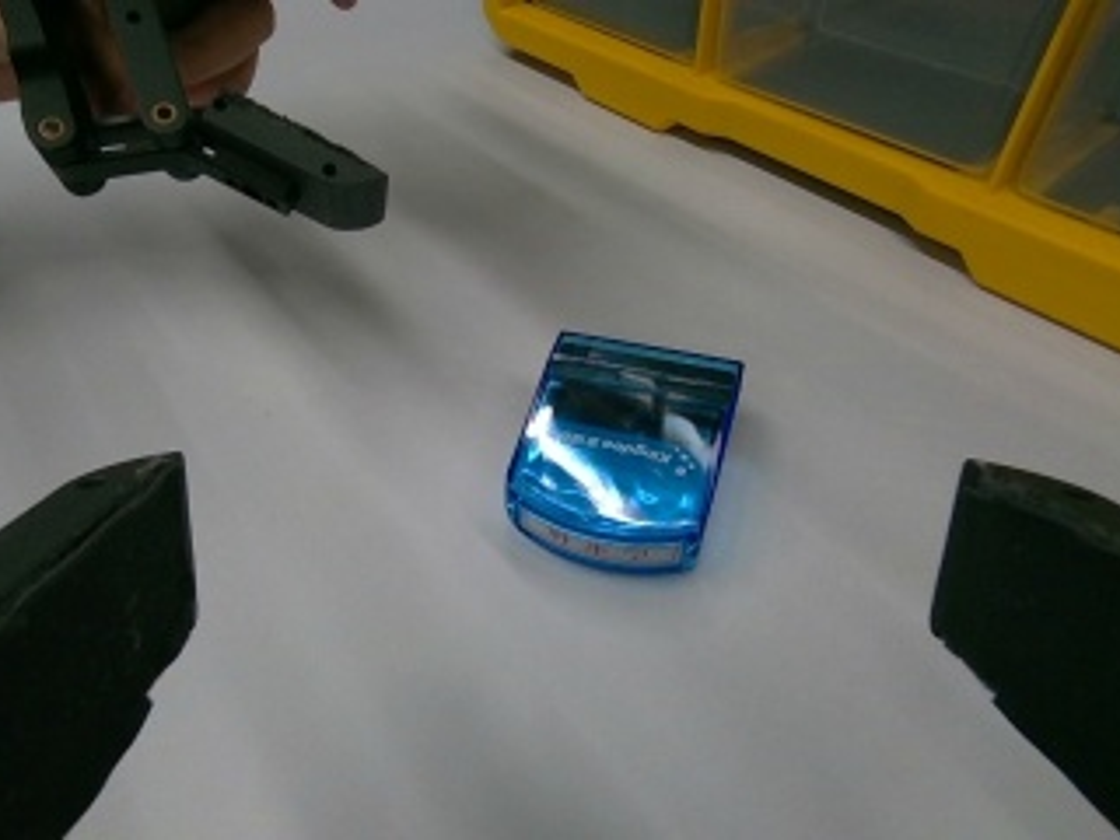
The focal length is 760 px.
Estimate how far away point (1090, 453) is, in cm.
19.1
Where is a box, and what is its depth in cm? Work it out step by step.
Position in the image: (621, 453)
Opposite edges: (521, 428), (715, 476)
Size in pixels = sqrt((715 - 521)**2 + (476 - 428)**2) = 200 px
Physical size ~ 4.7 cm
Distance from the camera = focal length * physical size / size in pixels = 760 * 4.7 / 200 = 17.9 cm
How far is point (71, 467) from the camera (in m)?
0.22
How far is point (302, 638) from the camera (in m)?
0.18
